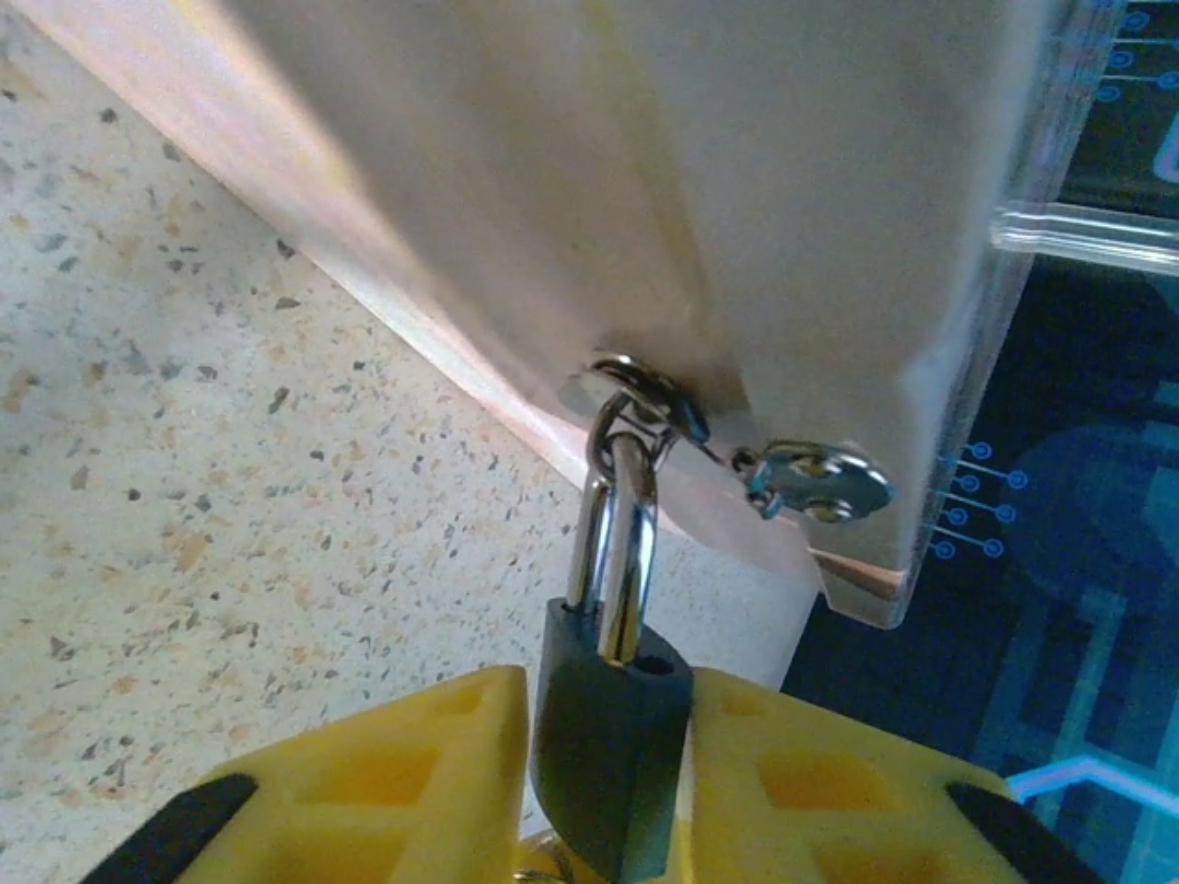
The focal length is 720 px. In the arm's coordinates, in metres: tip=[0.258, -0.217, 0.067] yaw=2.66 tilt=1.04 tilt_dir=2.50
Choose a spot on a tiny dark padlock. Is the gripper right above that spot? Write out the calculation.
Tiny dark padlock: pixel (614, 728)
Spot straight below the gripper: (302, 545)
Gap right in the picture: about -0.007 m (measured in the arm's xy plane; from this camera angle, the point appears right of the landing spot)
Gap up in the picture: about 0.010 m (measured in the arm's xy plane; from this camera angle, the point appears below the landing spot)
Picture right, in the arm's axes = (cos(yaw), sin(yaw)) = (cos(2.66), sin(2.66)) = (-0.886, 0.463)
Picture up, in the arm's axes = (-sin(yaw), cos(yaw)) = (-0.463, -0.886)
Move = gap right * picture right + gap up * picture up = -0.007 * (-0.886, 0.463) + 0.010 * (-0.463, -0.886) = (0.002, -0.012) m
New position = tip + move = (0.258, -0.217) + (0.002, -0.012) = (0.260, -0.229) m
Length of the move = sqrt(0.002^2 + (-0.012)^2) = 0.012 m
Lined up (within 0.02 m)? 0.012 < 0.02, so yes
